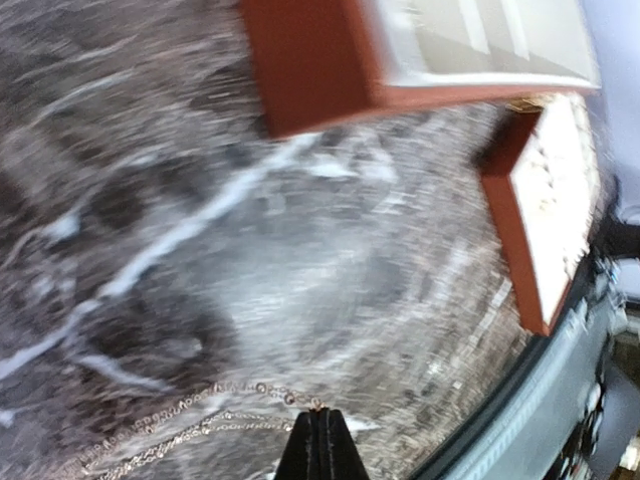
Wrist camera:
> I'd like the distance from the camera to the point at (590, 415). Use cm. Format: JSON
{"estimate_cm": 59.5}
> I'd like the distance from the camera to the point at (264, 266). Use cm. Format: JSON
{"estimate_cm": 12.1}
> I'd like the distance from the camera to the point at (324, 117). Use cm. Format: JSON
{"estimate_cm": 8.7}
